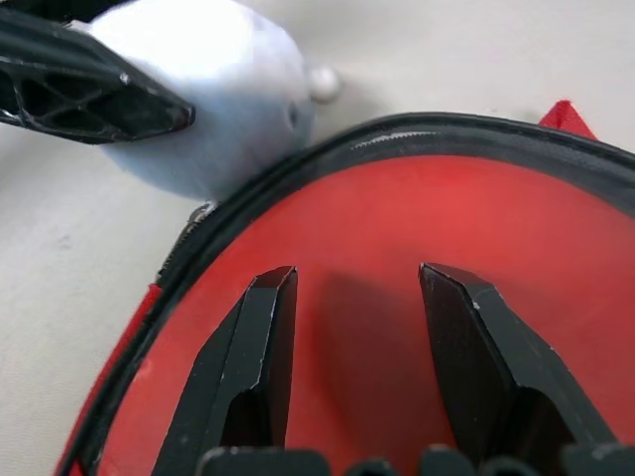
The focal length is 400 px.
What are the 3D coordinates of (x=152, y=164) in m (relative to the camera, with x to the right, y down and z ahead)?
(-0.055, -0.024, 0.130)

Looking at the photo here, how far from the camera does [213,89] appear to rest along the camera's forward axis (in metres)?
0.110

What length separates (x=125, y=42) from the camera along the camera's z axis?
11.2 centimetres

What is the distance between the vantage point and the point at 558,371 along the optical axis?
0.202 feet

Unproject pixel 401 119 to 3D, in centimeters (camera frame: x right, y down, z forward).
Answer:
(2.9, -4.0, 13.4)

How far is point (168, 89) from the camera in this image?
0.107 meters

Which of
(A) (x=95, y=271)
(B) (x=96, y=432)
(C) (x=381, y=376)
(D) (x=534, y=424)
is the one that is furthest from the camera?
(A) (x=95, y=271)

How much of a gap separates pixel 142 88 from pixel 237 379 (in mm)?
78

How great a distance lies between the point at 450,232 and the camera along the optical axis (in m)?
0.112

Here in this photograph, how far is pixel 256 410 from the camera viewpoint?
62 millimetres

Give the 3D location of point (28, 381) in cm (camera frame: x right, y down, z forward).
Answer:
(-10.1, 5.0, 13.4)

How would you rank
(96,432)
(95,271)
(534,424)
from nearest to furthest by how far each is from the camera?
(534,424)
(96,432)
(95,271)

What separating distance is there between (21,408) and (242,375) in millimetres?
116

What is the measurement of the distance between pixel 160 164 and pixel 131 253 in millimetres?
44

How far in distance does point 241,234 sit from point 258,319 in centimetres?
5.6

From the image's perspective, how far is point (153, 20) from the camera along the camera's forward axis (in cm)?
11.7

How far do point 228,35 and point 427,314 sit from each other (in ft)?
0.310

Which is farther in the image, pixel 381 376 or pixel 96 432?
pixel 96 432

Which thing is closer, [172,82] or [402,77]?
[172,82]

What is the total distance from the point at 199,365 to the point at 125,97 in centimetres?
7.4

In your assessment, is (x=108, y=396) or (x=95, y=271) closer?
(x=108, y=396)

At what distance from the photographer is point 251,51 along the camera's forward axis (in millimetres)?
112

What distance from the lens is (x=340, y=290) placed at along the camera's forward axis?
104 millimetres
